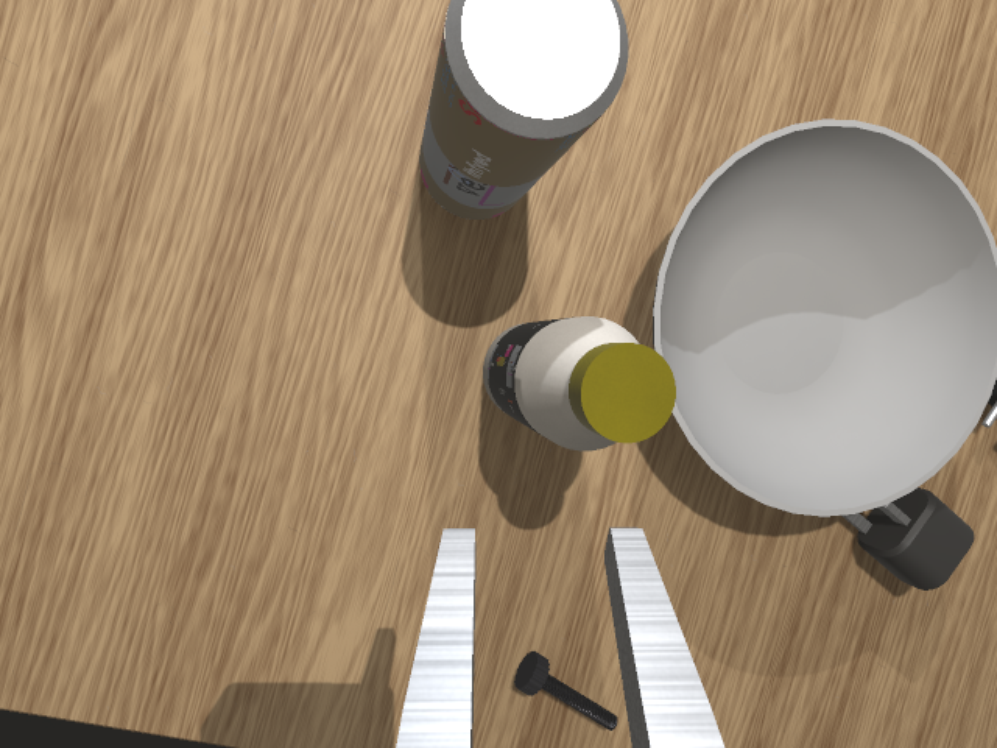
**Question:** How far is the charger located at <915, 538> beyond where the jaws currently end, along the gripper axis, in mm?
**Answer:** That'd be 115 mm.

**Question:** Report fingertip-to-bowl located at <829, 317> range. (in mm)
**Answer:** The bowl located at <829, 317> is 280 mm away.

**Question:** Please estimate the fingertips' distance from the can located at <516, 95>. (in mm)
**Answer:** Something like 120 mm.

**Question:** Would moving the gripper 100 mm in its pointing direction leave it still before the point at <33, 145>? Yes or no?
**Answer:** Yes

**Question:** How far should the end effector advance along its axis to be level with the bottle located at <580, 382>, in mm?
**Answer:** Estimated 69 mm.

